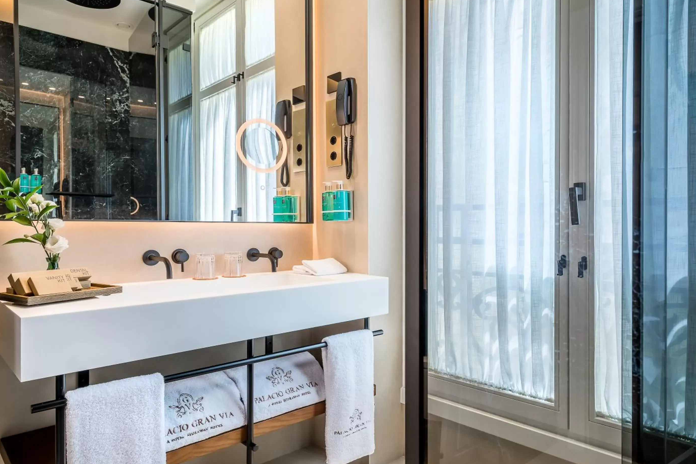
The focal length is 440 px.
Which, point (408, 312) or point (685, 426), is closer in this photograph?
point (685, 426)

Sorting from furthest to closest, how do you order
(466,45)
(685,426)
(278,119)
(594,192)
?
(278,119)
(466,45)
(594,192)
(685,426)

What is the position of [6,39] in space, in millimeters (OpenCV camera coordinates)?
(-1074, -605, 1389)

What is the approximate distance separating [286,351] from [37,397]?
0.80 m

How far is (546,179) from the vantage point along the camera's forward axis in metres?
1.37

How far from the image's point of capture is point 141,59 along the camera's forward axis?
5.39 ft

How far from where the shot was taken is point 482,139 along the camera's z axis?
157 cm

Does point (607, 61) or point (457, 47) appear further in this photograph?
point (457, 47)

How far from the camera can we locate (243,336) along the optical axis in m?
1.37

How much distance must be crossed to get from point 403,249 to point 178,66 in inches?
47.9

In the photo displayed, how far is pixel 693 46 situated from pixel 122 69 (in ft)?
5.74

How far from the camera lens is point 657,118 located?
43.0 inches

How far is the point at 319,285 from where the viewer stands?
1546 mm

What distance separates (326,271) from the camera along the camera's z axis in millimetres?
1880

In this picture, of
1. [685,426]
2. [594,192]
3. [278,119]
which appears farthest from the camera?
[278,119]

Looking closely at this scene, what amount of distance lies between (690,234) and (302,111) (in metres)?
1.59

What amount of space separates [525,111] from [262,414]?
4.39ft

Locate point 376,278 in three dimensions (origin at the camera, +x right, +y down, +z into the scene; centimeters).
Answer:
(12, 19, 177)

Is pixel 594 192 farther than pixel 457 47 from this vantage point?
No

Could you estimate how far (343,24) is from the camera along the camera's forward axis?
2008mm

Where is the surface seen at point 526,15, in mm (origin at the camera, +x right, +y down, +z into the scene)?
(590, -715, 1431)

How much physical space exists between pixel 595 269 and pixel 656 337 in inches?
9.3

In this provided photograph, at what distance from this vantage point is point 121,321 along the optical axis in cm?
114
